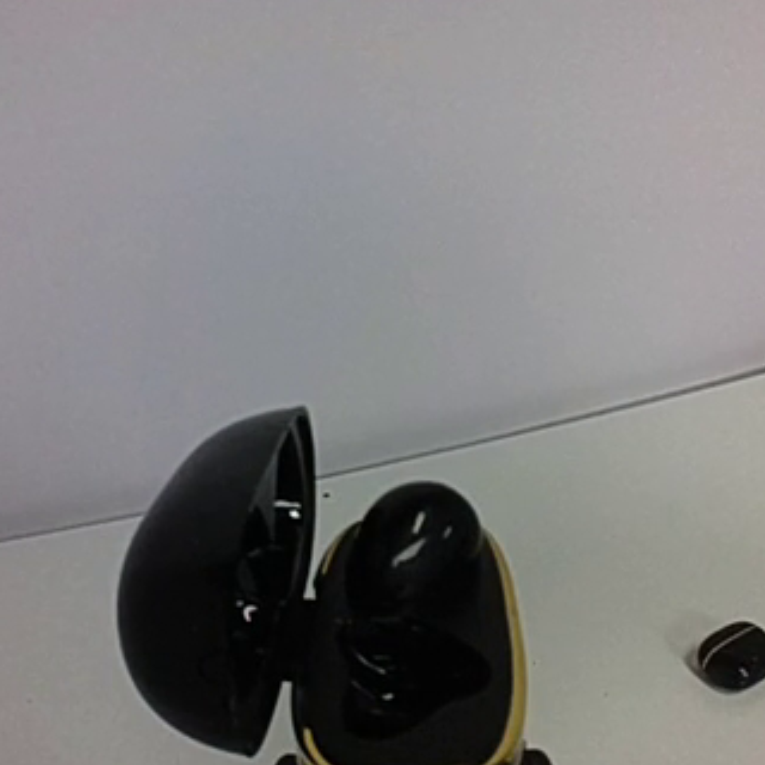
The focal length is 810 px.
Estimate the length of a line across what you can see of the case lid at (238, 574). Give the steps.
Physical size ~ 2.1 cm
Opposite edges: (127, 554), (304, 587)
Apparent size = sqrt((304 - 127)**2 + (587 - 554)**2) = 180 px
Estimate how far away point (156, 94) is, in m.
0.51
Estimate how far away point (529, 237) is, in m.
0.71
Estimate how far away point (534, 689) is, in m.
0.47
